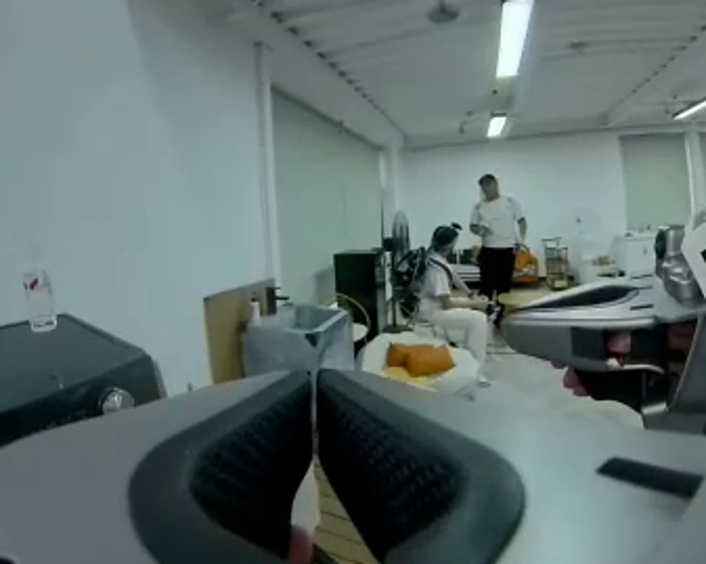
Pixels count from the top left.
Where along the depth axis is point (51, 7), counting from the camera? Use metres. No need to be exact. 0.63 metres
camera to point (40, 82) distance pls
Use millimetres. 718 millimetres
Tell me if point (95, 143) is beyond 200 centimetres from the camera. no
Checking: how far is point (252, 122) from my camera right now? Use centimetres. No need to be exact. 201 centimetres
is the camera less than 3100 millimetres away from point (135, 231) yes
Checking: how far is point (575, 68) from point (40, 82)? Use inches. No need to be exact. 189 inches
